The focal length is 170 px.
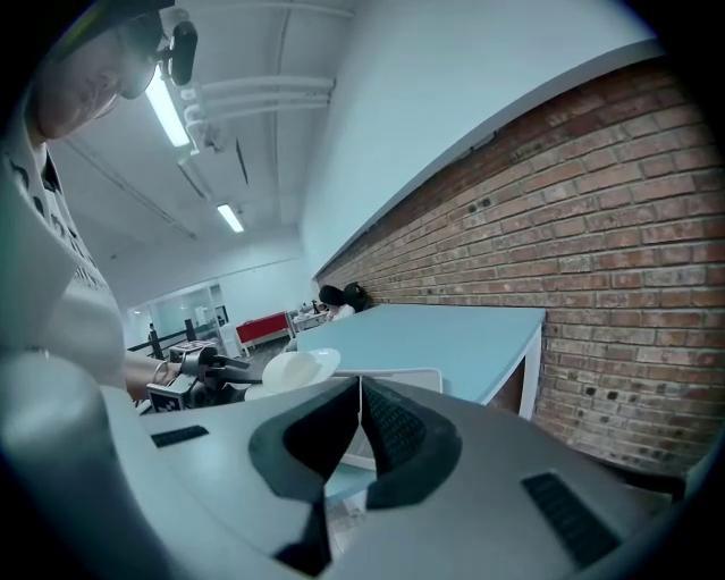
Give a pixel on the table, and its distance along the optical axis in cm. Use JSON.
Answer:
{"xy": [443, 330], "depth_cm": 61.7}

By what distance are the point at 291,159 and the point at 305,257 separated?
246.5 centimetres

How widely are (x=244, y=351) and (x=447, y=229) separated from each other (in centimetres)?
454.8

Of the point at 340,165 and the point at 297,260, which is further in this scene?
the point at 297,260

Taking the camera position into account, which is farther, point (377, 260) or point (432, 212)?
point (377, 260)

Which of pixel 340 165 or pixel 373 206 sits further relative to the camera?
pixel 340 165

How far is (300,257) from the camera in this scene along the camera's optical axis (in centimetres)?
446.7

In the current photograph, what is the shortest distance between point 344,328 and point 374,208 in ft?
2.701

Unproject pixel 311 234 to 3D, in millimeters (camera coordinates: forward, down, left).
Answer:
(3071, -1043, 952)

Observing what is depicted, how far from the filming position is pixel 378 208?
1.065 m

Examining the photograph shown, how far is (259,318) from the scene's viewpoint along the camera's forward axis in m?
3.978

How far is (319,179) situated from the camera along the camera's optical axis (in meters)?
1.944

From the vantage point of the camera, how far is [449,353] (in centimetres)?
44.9

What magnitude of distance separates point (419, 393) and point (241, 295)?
484.9 centimetres

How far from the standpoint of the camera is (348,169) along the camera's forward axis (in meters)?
1.252

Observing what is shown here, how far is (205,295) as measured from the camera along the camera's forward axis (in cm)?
344.9

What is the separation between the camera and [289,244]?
4.371 metres

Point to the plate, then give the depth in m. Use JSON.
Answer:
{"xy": [298, 369], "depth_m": 0.243}

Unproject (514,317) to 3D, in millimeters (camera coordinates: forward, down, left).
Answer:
(503, 96, -554)
